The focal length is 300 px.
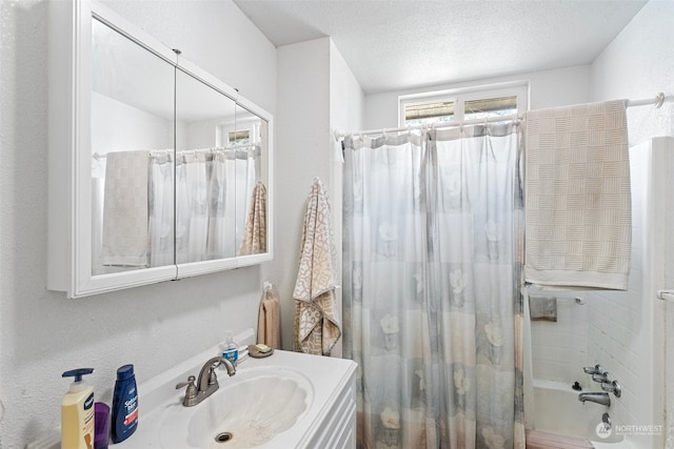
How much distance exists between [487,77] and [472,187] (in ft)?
3.72

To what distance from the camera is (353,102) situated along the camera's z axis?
215 centimetres

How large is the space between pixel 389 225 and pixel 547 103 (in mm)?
1500

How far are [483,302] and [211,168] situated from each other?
4.79 feet

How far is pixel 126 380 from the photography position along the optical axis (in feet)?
2.63

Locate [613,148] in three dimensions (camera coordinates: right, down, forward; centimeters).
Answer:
(123, -34, 132)

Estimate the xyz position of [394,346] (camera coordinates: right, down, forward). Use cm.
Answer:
(32, 69, 169)

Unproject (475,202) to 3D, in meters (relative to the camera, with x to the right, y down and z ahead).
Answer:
(0.73, -0.12, 1.58)

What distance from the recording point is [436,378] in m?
1.61

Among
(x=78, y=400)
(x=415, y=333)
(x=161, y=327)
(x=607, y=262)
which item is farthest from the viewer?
(x=415, y=333)

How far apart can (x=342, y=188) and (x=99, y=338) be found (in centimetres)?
130

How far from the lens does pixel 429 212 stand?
1.63m

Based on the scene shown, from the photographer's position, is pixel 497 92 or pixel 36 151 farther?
pixel 497 92

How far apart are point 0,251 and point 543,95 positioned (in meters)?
2.80

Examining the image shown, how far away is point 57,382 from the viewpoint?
2.42 feet

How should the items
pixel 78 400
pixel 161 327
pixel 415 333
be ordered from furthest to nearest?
pixel 415 333
pixel 161 327
pixel 78 400

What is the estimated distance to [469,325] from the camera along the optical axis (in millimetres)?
1550

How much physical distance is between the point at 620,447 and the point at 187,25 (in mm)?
2653

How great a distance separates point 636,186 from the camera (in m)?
1.44

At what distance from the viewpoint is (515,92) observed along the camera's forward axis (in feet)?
7.29

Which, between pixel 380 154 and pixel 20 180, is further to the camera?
pixel 380 154

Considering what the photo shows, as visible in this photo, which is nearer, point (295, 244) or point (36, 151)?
point (36, 151)

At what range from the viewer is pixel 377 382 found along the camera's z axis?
1.71 meters
